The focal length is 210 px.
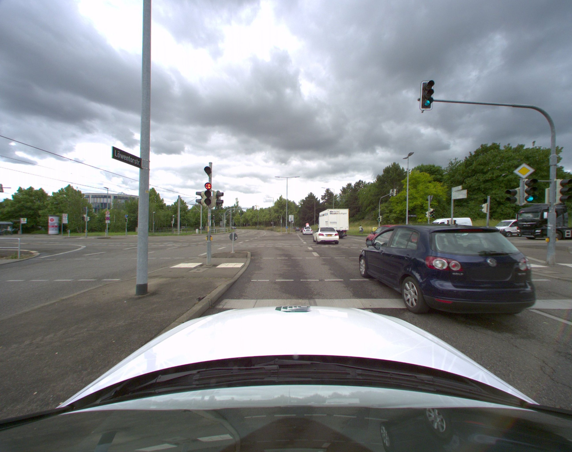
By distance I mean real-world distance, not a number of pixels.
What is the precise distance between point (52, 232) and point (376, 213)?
74.8 metres

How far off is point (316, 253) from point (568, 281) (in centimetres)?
842

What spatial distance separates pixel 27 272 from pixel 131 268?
325cm

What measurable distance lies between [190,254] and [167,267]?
3.97 m

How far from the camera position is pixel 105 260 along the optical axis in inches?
393

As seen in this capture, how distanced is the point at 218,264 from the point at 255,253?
11.5ft

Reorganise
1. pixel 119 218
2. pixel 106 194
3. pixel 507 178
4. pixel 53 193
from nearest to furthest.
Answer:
1. pixel 507 178
2. pixel 119 218
3. pixel 53 193
4. pixel 106 194

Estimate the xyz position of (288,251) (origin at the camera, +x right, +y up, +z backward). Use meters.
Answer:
(-0.08, -1.55, -12.43)

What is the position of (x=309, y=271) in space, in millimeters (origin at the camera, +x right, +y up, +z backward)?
(669, -1533, -7157)

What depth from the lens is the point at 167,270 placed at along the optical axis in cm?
734

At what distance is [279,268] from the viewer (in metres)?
7.67

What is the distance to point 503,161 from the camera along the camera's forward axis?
136 ft

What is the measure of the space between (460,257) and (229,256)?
921 centimetres

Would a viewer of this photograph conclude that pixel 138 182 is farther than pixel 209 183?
No

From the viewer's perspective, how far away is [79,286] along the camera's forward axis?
551cm

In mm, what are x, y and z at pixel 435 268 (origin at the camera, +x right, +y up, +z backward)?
(2191, -648, -3222)

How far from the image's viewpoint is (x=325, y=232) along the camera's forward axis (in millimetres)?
17164

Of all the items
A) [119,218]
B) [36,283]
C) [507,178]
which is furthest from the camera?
[119,218]

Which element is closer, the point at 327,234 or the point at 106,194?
the point at 327,234

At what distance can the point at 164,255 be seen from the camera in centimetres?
1120

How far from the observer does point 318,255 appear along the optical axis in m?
10.9

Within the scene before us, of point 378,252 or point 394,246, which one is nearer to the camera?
point 394,246

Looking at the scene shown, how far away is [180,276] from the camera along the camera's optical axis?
6388mm
